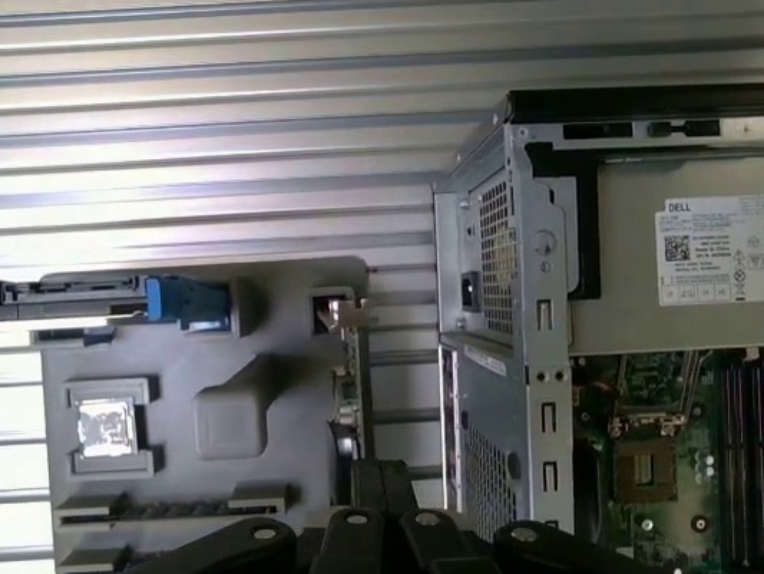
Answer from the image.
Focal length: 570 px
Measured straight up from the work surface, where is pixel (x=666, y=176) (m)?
It's 0.153 metres up.
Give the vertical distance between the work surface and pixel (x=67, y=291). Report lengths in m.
It's 0.152 metres up.
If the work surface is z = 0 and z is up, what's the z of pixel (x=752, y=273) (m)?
It's 0.152 metres up.
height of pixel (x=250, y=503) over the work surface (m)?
It's 0.025 metres up.
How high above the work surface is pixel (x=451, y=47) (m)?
Its height is 0.000 metres.
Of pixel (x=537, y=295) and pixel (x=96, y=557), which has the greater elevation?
It's pixel (x=537, y=295).
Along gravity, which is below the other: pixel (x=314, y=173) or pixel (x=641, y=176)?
It's pixel (x=314, y=173).
